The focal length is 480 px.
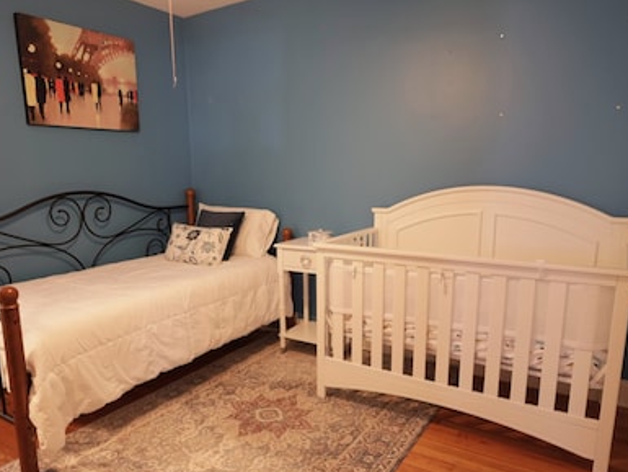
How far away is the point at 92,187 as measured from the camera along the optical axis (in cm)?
312

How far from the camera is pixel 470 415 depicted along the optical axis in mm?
2291

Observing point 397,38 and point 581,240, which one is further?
point 397,38

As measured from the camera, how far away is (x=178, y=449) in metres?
1.97

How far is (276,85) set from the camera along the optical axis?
11.1 feet

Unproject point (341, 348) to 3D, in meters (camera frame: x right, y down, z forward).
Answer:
(0.13, 0.57, 2.39)

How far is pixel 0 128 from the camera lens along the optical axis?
8.52 ft

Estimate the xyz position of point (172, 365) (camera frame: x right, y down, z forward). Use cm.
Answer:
(-74, 67, 239)

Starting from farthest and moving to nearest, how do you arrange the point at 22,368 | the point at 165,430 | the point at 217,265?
the point at 217,265, the point at 165,430, the point at 22,368

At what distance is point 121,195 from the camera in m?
3.32

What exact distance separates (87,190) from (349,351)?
200cm

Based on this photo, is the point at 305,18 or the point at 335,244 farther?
the point at 305,18

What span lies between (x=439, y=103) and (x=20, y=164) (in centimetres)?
244

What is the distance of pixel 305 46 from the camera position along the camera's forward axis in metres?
3.24

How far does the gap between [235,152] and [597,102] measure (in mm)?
2298

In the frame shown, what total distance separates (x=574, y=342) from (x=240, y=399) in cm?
155

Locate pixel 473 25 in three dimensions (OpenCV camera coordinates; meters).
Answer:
(0.85, -1.13, 2.72)

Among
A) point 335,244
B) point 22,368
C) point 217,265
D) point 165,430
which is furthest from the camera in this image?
point 217,265

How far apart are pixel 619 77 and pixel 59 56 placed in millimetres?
3018

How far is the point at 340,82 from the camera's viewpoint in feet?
10.3

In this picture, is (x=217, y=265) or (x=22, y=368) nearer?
(x=22, y=368)

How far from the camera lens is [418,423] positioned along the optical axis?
2.21m

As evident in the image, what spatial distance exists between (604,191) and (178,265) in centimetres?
241
